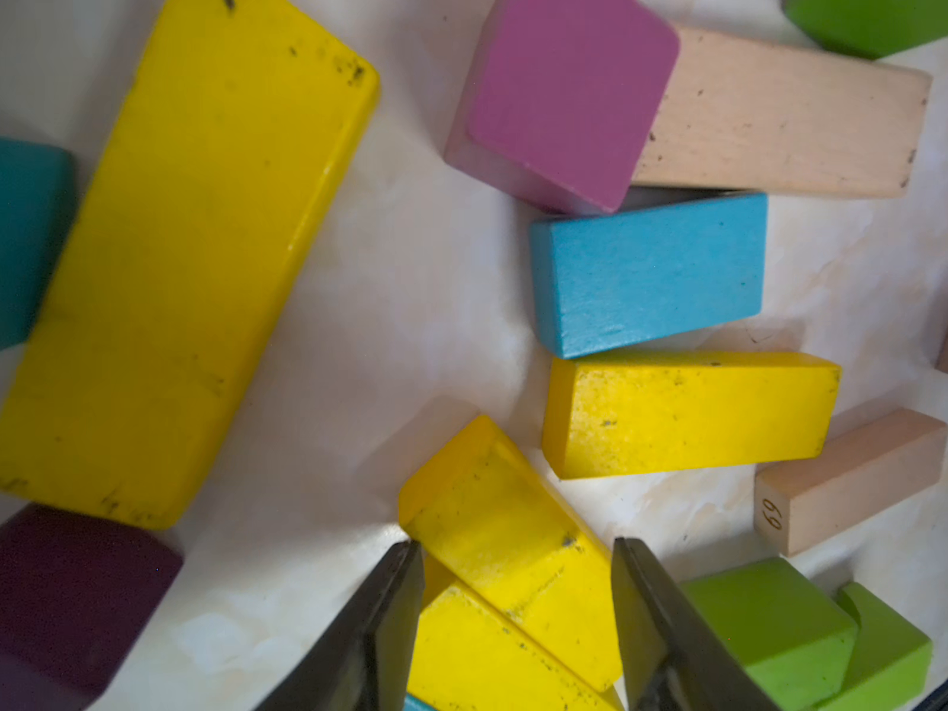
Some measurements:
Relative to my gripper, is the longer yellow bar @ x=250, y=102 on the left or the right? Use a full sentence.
Relative to the end effector, the longer yellow bar @ x=250, y=102 falls on the left.
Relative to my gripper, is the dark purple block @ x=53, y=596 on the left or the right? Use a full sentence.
Relative to the end effector, the dark purple block @ x=53, y=596 falls on the left.
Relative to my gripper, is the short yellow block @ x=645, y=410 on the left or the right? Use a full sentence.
Relative to the end effector, the short yellow block @ x=645, y=410 falls on the right.
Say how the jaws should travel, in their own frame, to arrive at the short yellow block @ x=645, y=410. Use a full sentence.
Measured from the fingertips in the gripper frame, the short yellow block @ x=645, y=410 lies 3.5 cm right, 2.5 cm up and 2.4 cm forward.
